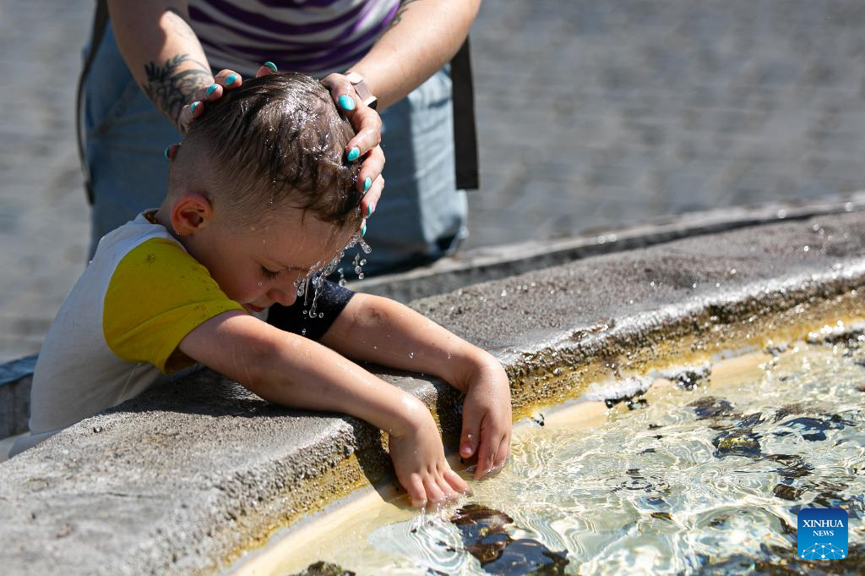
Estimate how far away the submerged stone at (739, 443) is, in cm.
226.2
